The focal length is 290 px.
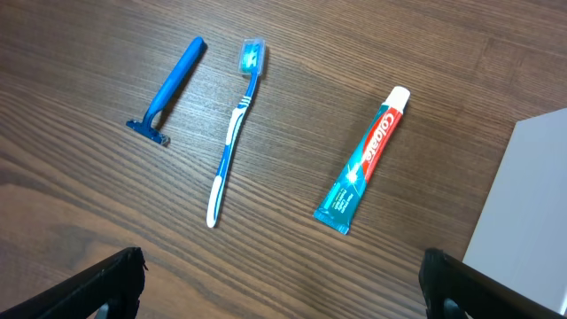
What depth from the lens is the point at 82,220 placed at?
11.18 inches

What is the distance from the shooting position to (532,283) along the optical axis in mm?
183

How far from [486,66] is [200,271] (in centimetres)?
34.3

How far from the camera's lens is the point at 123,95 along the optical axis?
294 mm

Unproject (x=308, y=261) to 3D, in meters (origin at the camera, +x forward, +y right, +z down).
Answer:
(0.270, 0.023, 0.095)

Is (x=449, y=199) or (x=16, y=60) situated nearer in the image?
(x=449, y=199)

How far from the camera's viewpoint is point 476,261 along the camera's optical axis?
24.2 cm

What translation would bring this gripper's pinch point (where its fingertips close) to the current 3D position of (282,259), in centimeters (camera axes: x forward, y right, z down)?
(17.6, -0.1, 6.0)

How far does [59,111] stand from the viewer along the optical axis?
0.969 feet

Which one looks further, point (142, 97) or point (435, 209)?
point (142, 97)

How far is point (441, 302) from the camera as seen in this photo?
0.273 feet

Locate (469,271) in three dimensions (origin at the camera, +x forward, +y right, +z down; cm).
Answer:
(7.4, 4.8, 2.9)

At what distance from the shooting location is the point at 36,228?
0.285m

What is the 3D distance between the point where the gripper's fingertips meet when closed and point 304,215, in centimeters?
18.1

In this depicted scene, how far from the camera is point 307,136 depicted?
28.1 cm

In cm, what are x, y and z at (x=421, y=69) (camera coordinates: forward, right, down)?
(28.3, 13.6, -9.0)

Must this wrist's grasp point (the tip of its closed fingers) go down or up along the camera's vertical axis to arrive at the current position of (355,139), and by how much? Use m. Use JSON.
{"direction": "up", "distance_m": 0.054}

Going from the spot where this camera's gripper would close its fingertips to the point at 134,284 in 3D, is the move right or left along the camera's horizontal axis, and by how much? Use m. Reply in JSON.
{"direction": "left", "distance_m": 0.046}

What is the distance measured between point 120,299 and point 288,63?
0.834 ft

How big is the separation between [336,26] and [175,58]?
6.60 inches

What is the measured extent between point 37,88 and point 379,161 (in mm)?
360

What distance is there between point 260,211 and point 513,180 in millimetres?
223

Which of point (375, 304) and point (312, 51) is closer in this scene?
point (375, 304)

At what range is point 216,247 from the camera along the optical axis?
276 mm

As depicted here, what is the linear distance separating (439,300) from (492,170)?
9.51 inches
